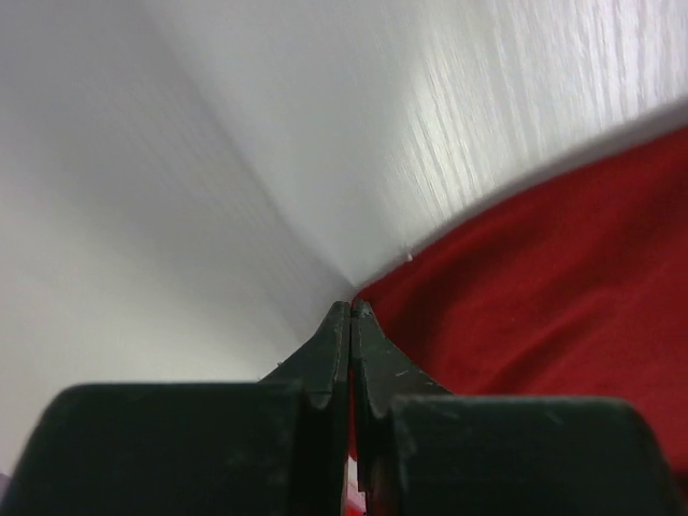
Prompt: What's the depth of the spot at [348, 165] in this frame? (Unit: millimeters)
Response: Around 122 millimeters.

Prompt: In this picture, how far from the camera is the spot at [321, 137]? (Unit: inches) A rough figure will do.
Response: About 5 inches from the camera.

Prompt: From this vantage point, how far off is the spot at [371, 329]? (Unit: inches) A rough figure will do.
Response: 4 inches, roughly.

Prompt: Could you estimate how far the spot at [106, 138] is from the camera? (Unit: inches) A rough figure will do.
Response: Depth: 5 inches.

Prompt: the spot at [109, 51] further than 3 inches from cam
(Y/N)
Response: Y.

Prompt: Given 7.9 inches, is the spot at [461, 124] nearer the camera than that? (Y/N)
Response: Y.

